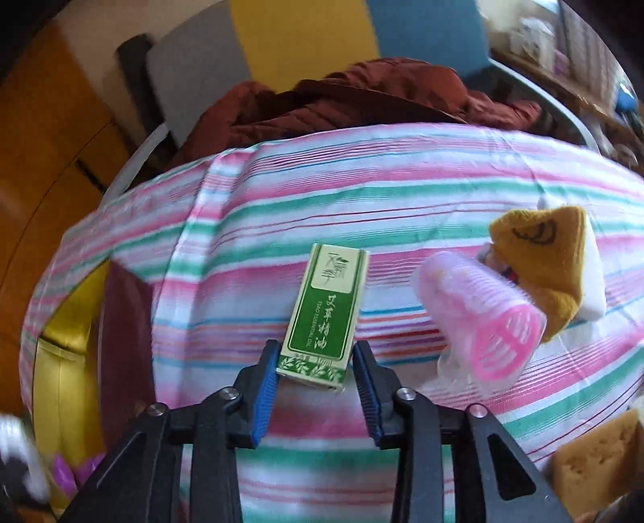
Suppose a lens blur is added that grows stronger with distance from the camera. Which of the pink hair roller at column 483, row 321 or the red-brown jacket at column 362, row 93 would be less blurred?
The pink hair roller.
For a time-of-flight sensor at the lens, would the red-brown jacket at column 362, row 93 or the pink hair roller at column 483, row 321 return its echo earlier? Answer the pink hair roller at column 483, row 321 or the red-brown jacket at column 362, row 93.
The pink hair roller.
